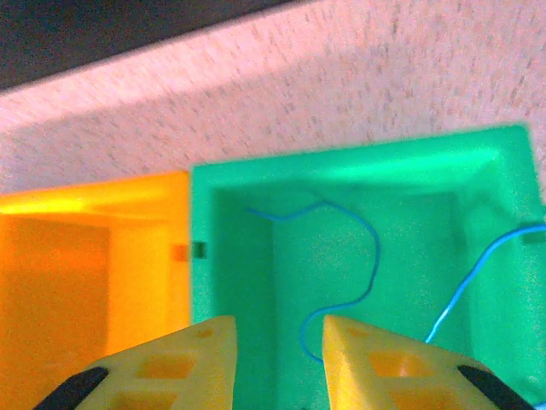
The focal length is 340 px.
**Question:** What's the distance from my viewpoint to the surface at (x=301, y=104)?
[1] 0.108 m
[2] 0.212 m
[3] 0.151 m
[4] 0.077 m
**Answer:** 2

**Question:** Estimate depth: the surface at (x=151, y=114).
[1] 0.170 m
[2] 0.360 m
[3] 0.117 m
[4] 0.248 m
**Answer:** 4

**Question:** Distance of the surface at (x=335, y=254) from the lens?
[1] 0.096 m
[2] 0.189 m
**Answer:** 2

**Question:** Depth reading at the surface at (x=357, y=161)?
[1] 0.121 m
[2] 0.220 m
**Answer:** 1

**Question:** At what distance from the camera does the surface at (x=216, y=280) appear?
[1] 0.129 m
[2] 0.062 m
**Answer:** 1

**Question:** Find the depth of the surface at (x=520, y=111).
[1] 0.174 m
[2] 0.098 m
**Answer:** 1

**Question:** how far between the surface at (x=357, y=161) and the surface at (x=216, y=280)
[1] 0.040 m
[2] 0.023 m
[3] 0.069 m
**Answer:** 3

